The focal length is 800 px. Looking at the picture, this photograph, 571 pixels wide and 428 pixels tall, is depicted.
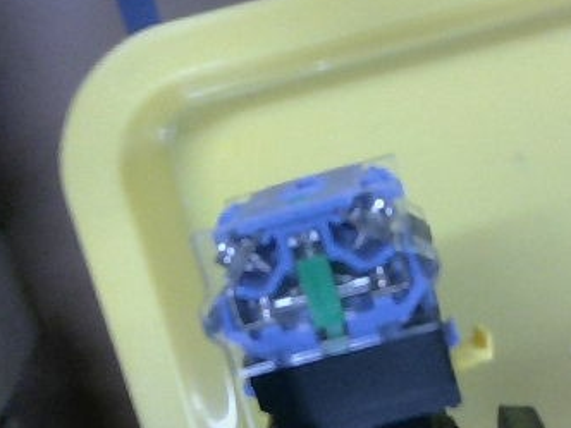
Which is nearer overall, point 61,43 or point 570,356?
point 61,43

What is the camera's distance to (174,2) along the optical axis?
22.1cm

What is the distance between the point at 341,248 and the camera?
13.6 centimetres

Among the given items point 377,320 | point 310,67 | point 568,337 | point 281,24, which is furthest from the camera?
point 568,337

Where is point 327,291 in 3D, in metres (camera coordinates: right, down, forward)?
(0.007, 0.013, 0.135)

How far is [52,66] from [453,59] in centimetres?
11.3

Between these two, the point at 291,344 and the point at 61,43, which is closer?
the point at 291,344

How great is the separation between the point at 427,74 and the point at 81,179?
0.100m

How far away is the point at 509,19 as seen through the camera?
0.725 feet

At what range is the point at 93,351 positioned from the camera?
24.7 centimetres

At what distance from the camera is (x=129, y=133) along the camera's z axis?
20.3 cm

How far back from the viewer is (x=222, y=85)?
0.695ft

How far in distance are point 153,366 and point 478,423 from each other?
0.360 feet

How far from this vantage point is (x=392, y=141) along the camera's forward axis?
0.234m

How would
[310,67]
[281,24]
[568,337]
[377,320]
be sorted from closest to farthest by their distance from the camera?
[377,320], [281,24], [310,67], [568,337]

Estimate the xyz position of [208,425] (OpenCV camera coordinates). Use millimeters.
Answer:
(-21, 59, 229)

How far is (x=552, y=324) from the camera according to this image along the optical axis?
9.94 inches

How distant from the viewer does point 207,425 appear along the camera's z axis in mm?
229

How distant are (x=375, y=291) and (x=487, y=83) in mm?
117

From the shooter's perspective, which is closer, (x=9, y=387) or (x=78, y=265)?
(x=9, y=387)

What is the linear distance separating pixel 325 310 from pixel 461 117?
0.117 metres

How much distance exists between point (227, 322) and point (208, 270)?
10.7 cm

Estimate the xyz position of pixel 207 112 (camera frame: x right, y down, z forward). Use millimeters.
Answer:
(-22, -29, 226)
